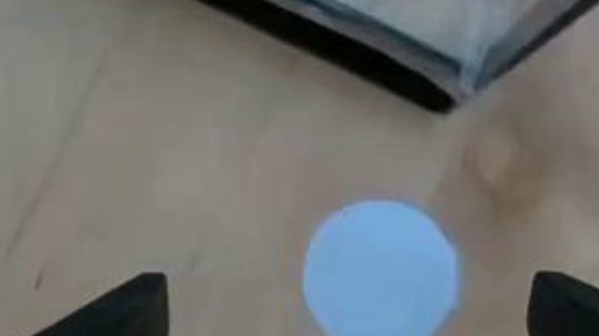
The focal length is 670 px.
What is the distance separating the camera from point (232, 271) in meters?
0.175

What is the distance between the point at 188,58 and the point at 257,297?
66mm

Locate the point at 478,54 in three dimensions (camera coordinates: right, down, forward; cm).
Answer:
(4.6, -2.9, 17.6)

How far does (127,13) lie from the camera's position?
0.589 ft

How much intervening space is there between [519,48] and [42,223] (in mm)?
134

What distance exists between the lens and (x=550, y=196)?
17.4cm

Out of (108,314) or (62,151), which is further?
(62,151)

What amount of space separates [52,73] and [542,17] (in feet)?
0.427

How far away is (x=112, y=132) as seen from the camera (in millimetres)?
178

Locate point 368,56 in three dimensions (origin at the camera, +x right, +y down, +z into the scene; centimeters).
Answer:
(1.8, -2.9, 17.7)

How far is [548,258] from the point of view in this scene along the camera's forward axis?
6.80 inches

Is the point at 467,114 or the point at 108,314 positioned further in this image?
the point at 467,114

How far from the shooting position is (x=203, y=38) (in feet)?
0.586

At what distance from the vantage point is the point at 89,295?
176 mm

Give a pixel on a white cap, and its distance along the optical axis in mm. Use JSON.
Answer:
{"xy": [381, 277], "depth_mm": 112}

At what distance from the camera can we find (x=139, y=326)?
89mm

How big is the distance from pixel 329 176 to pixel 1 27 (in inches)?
3.85
